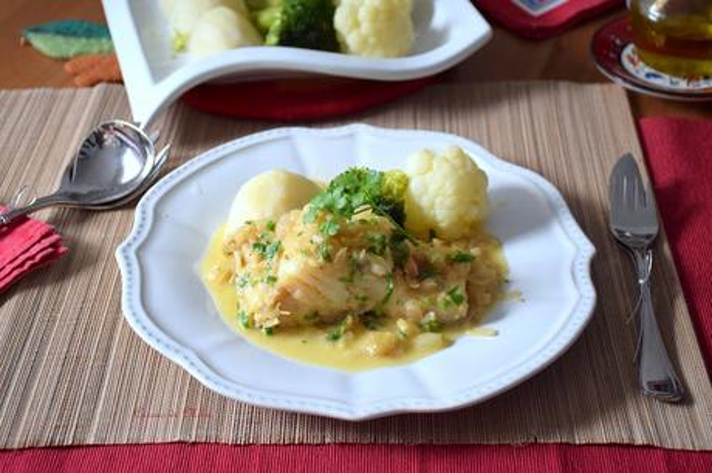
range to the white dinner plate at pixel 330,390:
69.5 cm
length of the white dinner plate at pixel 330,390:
27.0 cm
